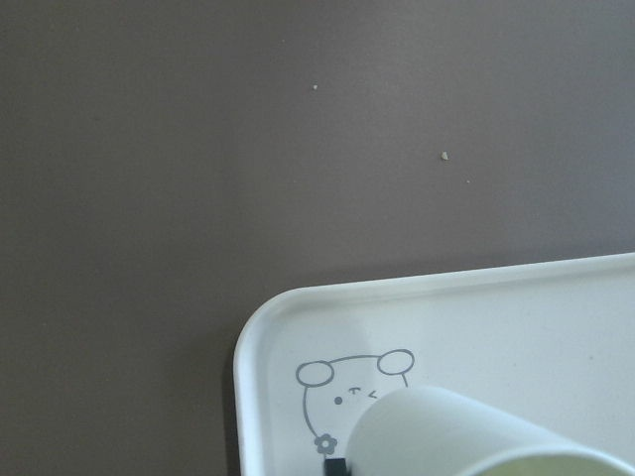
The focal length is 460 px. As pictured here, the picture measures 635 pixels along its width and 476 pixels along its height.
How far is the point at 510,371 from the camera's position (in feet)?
0.797

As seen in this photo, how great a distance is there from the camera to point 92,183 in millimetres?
222

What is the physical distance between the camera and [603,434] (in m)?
0.247

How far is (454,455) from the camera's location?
16.0 cm

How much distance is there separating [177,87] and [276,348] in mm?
140

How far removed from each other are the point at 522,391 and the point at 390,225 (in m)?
0.111

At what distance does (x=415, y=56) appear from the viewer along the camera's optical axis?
0.260 metres

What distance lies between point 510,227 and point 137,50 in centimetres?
21.9

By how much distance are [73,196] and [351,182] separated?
0.136 m

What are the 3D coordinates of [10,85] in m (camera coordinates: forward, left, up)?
(0.222, 0.149, 0.075)

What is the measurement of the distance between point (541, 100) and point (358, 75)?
0.361 feet

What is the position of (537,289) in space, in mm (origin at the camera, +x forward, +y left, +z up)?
(251, -119, -26)

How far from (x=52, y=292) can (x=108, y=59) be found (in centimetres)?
11.7

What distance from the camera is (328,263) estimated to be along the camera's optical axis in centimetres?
23.6

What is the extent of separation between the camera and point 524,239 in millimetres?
256

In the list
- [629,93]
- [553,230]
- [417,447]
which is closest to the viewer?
[417,447]

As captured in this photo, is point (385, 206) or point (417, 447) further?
point (385, 206)

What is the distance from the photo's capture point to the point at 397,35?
26.0 cm

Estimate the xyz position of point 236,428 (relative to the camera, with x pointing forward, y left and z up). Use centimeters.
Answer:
(21.7, 3.8, -8.8)

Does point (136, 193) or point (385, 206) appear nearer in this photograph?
point (136, 193)

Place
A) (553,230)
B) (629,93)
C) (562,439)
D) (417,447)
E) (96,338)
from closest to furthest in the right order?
(417,447), (96,338), (562,439), (553,230), (629,93)

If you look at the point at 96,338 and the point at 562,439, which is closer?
the point at 96,338

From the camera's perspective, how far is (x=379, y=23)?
0.851 ft
